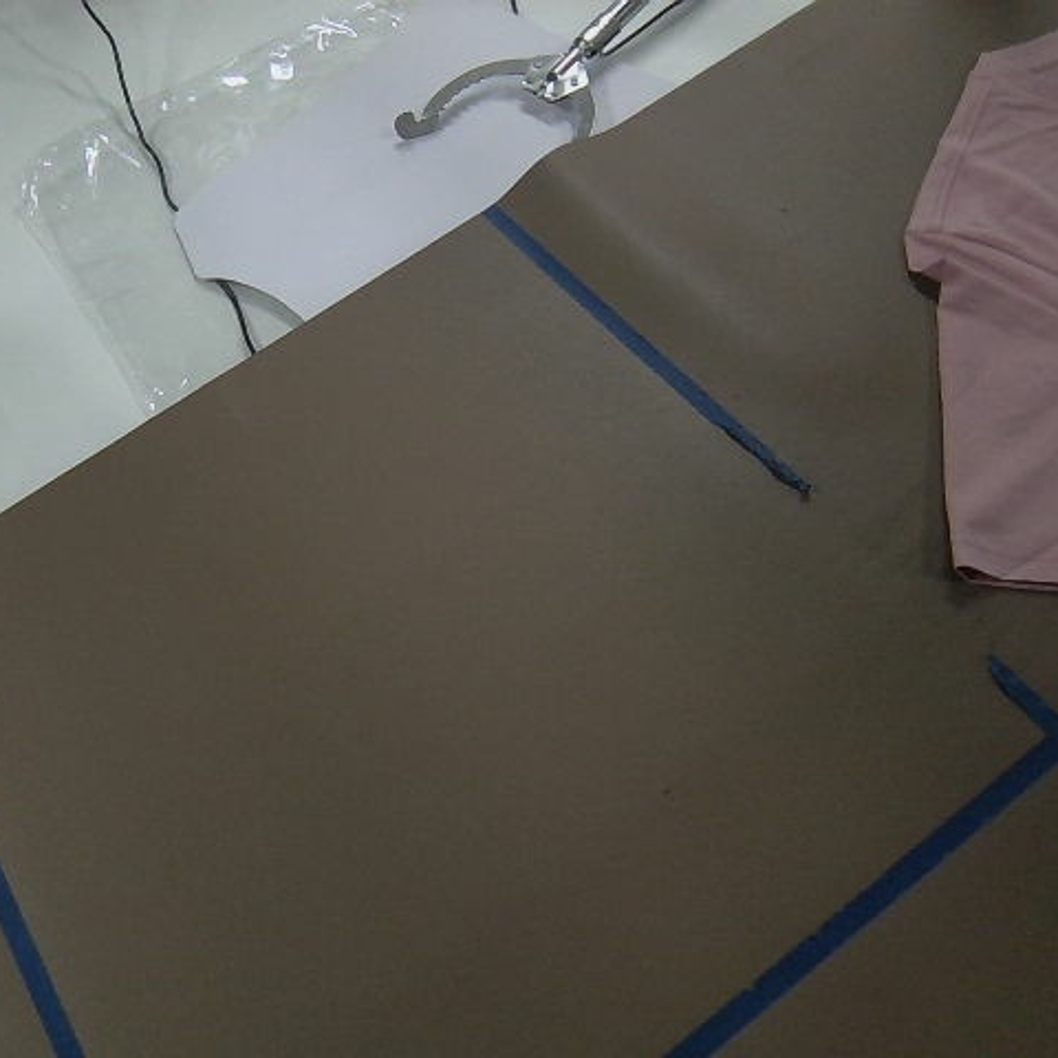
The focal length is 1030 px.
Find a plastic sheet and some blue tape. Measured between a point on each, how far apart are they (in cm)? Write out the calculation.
Plastic sheet: pixel (91, 203), depth ≈ 66.7 cm
Blue tape: pixel (523, 241), depth ≈ 51.9 cm
Difference across the image ≈ 27.6 cm
Depth difference = 66.7 − 51.9 = 14.8 cm
Straight-line distance = √(difference across the image² + depth difference²) = √(27.6² + 14.8²) = 31.3 cm
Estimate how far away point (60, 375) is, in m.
0.597
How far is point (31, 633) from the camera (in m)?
0.422
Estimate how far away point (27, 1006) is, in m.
0.359
